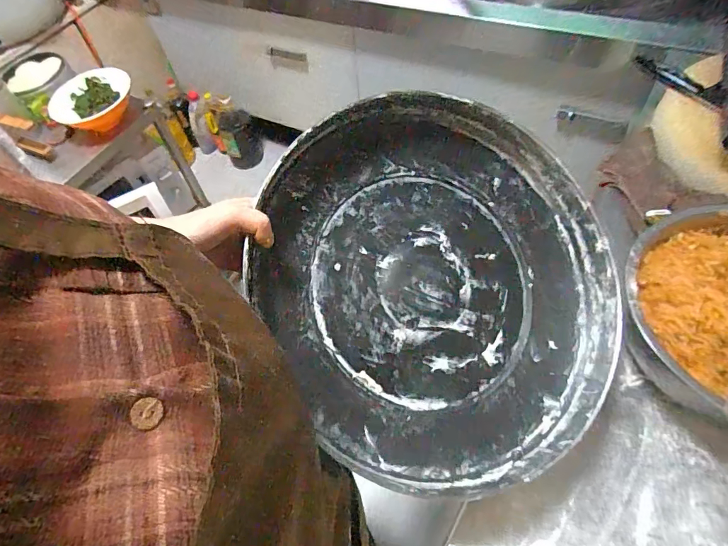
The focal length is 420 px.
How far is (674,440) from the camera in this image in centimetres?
53.0

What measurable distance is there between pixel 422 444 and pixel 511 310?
188 mm

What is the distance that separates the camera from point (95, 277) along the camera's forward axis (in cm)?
17.2

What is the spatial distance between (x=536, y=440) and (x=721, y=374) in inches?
8.62

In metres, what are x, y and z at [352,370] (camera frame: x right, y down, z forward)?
(-0.013, 0.100, 0.426)

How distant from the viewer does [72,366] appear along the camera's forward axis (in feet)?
0.484

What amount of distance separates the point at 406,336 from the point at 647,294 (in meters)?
0.318

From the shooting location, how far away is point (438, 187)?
1.663ft

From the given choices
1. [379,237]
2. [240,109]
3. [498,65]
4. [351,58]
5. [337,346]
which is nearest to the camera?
[337,346]

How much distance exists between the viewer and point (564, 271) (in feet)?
1.726

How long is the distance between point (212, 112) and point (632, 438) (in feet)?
6.562

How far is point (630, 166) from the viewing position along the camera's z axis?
752mm

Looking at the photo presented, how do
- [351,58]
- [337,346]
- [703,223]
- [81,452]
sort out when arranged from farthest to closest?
[351,58]
[703,223]
[337,346]
[81,452]

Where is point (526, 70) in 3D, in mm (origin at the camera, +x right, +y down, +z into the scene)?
(447, -564, 1212)

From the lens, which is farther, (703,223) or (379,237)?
(703,223)

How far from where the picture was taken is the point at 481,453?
439 millimetres

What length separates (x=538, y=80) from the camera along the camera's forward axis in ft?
3.999

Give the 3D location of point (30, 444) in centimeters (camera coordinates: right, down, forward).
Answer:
(-10.4, 5.3, 12.0)

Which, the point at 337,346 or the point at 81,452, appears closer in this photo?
the point at 81,452

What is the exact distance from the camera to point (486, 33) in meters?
1.158

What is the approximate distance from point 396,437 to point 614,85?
3.719 ft

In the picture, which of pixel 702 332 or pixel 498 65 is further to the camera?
pixel 498 65
